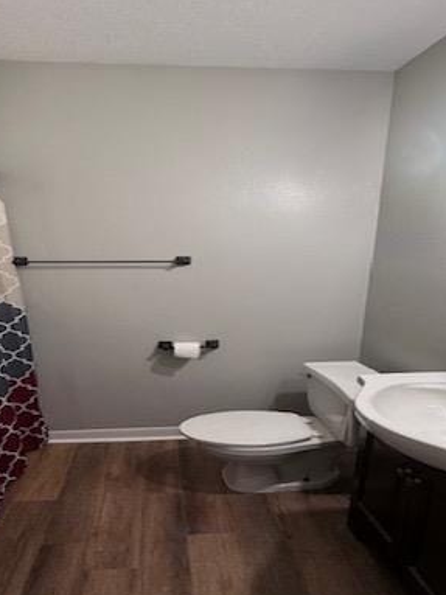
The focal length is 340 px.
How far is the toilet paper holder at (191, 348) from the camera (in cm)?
210.2
